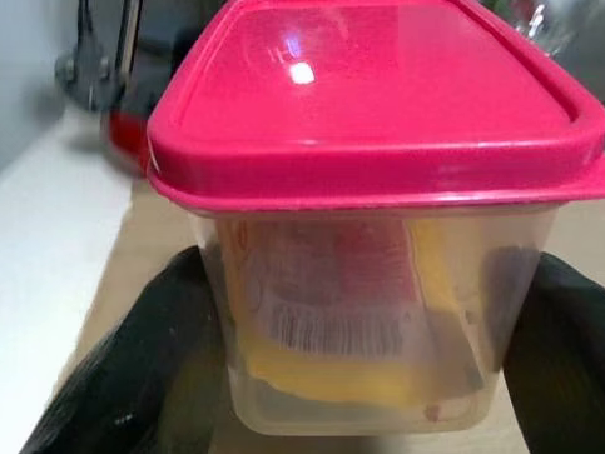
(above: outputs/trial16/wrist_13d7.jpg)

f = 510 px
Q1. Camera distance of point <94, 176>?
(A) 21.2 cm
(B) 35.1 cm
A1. (B) 35.1 cm

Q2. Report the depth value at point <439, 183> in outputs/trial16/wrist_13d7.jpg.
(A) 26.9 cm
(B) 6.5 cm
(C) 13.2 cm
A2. (B) 6.5 cm

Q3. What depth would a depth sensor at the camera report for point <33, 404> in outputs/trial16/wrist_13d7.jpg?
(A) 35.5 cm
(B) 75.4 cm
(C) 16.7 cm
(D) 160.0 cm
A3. (C) 16.7 cm

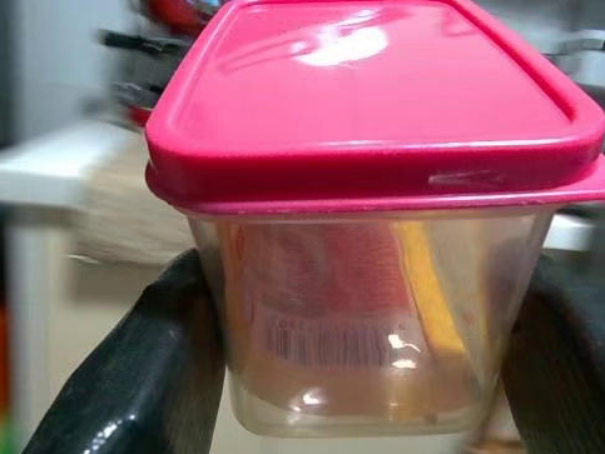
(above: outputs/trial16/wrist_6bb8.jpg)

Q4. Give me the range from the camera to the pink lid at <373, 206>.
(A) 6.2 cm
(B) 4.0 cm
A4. (A) 6.2 cm

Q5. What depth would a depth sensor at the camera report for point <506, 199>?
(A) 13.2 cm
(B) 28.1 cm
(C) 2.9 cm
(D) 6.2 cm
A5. (D) 6.2 cm

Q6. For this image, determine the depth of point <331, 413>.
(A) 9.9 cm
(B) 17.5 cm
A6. (A) 9.9 cm

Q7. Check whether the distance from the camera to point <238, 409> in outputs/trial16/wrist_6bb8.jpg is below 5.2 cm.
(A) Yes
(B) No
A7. (B) No

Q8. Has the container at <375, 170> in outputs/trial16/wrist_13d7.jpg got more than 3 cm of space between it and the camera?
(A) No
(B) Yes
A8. (B) Yes

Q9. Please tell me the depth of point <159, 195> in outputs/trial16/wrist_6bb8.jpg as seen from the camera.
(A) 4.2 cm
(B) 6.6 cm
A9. (B) 6.6 cm

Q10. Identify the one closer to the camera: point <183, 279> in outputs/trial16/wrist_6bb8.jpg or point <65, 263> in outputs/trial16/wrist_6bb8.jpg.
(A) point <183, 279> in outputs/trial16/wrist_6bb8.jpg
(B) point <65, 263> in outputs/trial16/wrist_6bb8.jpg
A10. (A) point <183, 279> in outputs/trial16/wrist_6bb8.jpg

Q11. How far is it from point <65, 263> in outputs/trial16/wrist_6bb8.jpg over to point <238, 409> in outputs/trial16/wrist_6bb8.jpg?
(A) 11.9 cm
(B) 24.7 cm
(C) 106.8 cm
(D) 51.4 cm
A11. (D) 51.4 cm

